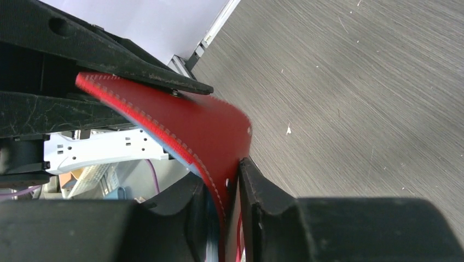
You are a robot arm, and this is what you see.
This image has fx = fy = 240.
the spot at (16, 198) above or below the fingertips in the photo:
below
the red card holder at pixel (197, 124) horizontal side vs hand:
left
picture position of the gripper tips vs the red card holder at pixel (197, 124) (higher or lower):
lower
